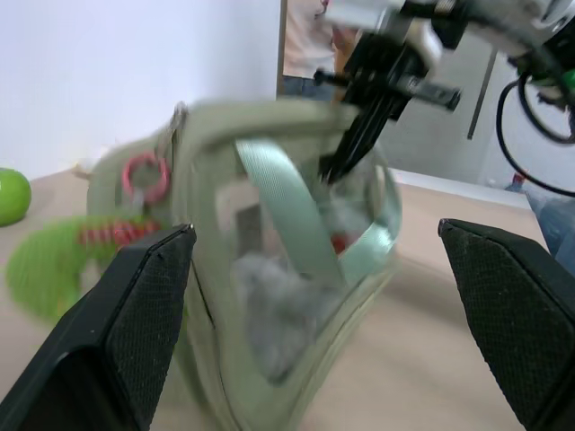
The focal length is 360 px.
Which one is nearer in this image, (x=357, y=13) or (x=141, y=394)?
(x=141, y=394)

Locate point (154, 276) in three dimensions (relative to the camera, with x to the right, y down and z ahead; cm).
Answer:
(-2.8, 1.3, 7.5)

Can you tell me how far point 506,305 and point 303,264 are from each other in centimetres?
12.0

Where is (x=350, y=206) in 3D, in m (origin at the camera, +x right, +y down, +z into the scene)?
(0.046, -0.008, 0.268)

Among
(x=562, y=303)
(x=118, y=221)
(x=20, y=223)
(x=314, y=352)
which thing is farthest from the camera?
(x=20, y=223)

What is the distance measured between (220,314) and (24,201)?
41.6 cm

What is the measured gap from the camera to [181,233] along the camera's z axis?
9.5cm

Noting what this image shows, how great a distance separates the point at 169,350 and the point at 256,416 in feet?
0.48

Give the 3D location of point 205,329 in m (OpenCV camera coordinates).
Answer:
(-0.040, 0.055, 0.170)

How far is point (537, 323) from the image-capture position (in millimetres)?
63

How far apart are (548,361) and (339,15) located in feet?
0.73

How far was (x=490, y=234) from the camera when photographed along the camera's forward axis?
0.08 m

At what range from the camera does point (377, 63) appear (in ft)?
0.79

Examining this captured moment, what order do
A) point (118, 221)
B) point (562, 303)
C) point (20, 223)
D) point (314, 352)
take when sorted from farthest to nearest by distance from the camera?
point (20, 223) → point (314, 352) → point (118, 221) → point (562, 303)

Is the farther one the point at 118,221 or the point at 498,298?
the point at 118,221

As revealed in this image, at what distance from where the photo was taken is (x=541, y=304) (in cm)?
6.2

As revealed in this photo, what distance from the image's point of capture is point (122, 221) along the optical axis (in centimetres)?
17.0

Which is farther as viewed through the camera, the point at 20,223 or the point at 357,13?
the point at 20,223

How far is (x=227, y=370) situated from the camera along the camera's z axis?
180 millimetres

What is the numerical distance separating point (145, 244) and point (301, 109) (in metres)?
0.15

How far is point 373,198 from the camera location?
0.28 metres

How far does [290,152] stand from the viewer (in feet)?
0.69

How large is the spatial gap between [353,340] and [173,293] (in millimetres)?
265
